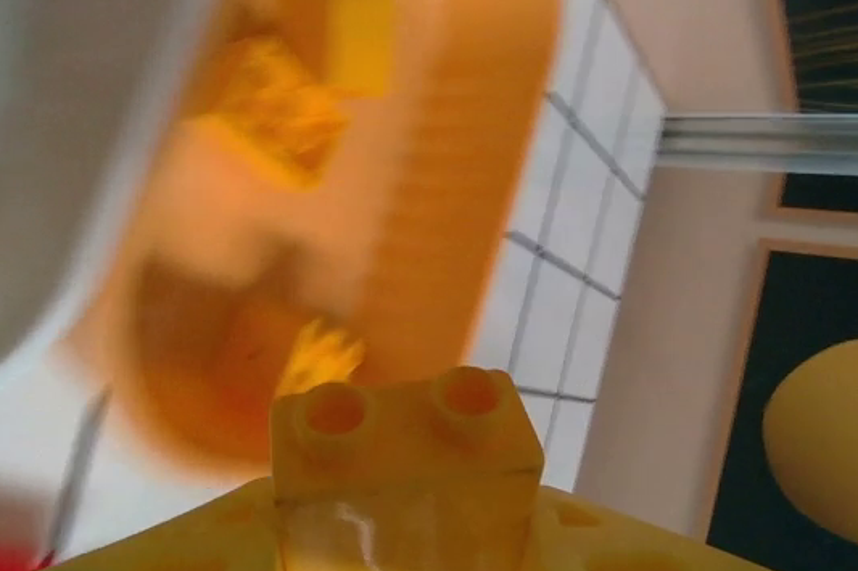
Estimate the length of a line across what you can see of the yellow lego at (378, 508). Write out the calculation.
Actual size ≈ 3.1 cm
Endpoints: (280, 522), (537, 487)
Apparent size = √((537 − 280)² + (522 − 487)²) = 259 px
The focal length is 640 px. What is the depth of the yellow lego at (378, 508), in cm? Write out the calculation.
Depth = focal length × actual size ÷ apparent size = 640 × 3.1 ÷ 259 = 7.7 cm
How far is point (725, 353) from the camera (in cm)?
60.1
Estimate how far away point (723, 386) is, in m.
0.596
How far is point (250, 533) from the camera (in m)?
0.075
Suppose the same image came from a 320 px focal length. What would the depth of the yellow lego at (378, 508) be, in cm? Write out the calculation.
Depth = focal length × actual size ÷ apparent size = 320 × 3.1 ÷ 259 = 3.8 cm
